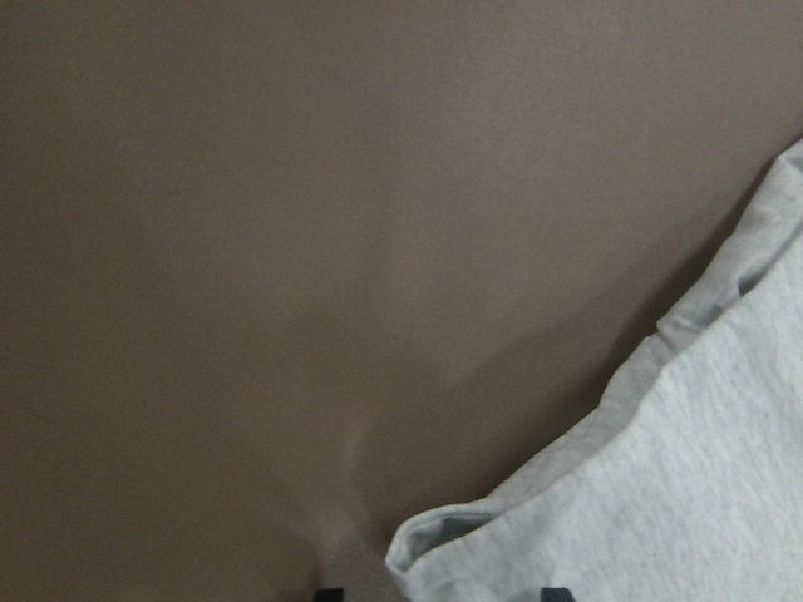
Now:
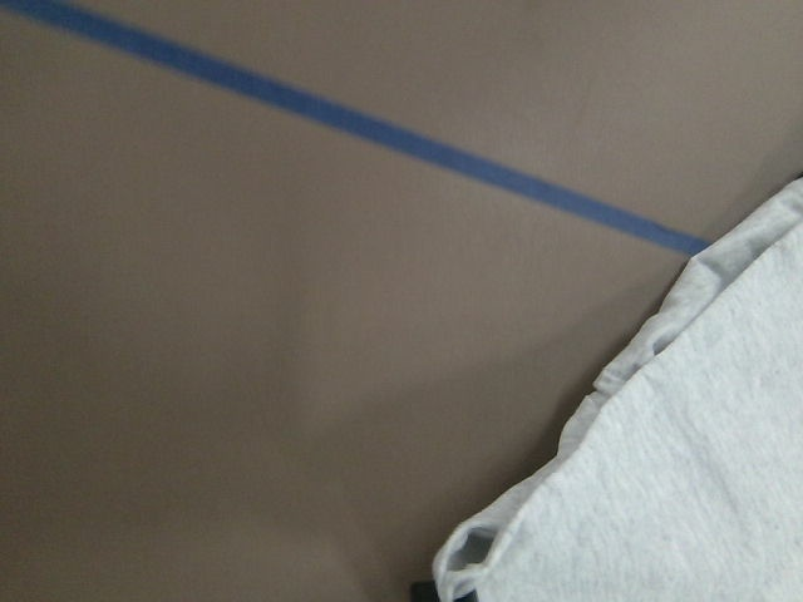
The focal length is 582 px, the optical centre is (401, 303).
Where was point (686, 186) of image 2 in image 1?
out of view
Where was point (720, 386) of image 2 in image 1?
out of view
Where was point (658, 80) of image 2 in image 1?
out of view
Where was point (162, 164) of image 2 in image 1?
out of view
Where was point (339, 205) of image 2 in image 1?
out of view
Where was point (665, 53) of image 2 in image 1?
out of view
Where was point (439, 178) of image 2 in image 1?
out of view
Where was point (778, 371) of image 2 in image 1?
out of view
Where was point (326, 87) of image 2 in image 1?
out of view
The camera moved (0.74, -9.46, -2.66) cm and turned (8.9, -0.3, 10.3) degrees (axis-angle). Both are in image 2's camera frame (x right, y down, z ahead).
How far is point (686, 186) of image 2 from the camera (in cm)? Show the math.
Same point in image 1: out of view, so can't triangulate
Depth by eye ≈ 27.0 cm
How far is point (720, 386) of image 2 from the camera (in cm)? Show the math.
Same point in image 1: out of view, so can't triangulate
Depth by eye ≈ 24.9 cm
